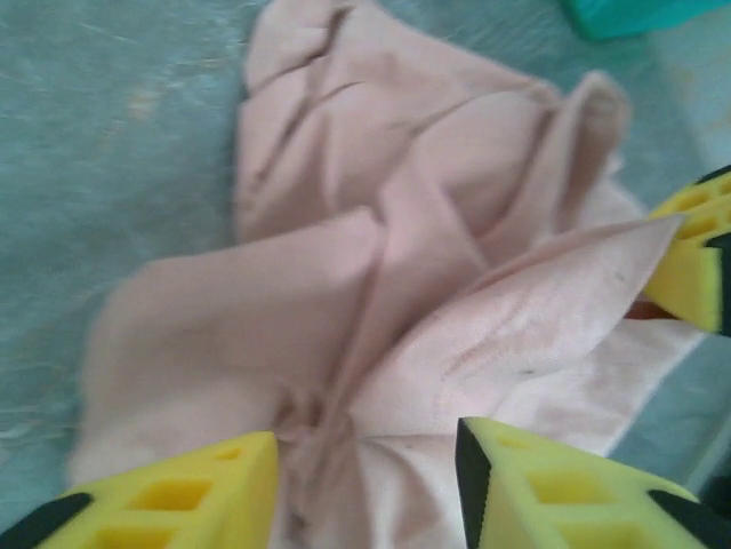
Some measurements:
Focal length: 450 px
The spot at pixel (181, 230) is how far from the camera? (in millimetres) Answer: approximately 207 mm
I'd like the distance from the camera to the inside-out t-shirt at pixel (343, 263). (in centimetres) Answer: approximately 15.6 cm
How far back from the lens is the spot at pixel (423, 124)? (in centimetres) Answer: approximately 21.7 cm
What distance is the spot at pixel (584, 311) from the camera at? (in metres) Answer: approximately 0.144 m
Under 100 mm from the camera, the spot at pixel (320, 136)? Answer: no
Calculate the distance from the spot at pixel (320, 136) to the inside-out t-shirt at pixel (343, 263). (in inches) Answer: approximately 3.0 in
